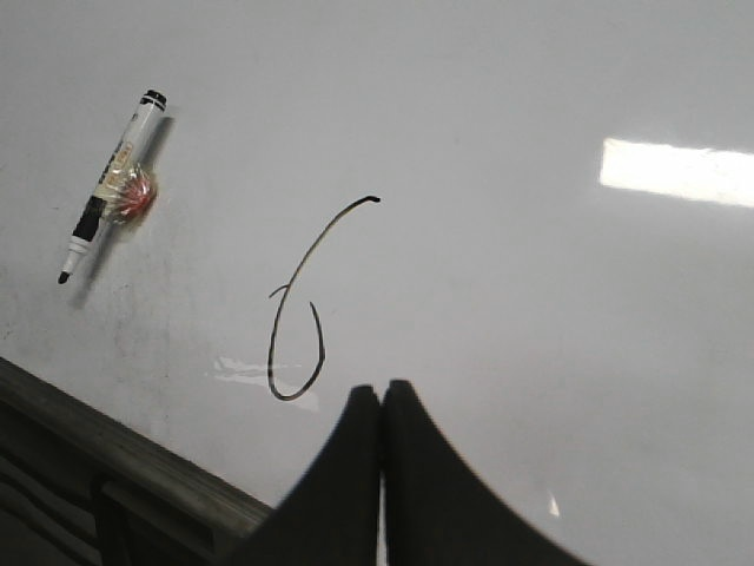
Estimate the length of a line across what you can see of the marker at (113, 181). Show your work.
Actual span ≈ 14.1 cm
Edges: (60, 283), (160, 93)
Span in the image = √((160 - 60)² + (283 - 93)²) = 215 px
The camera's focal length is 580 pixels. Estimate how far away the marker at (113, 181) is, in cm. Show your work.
Depth = focal length × actual span / span in the image = 580 × 14.1 / 215 = 38.0 cm
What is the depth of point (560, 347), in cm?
25.2
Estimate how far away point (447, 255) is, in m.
0.288
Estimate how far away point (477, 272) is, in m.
0.278
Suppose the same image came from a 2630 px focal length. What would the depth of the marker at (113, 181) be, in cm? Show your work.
Depth = focal length × actual span / span in the image = 2630 × 14.1 / 215 = 172.5 cm
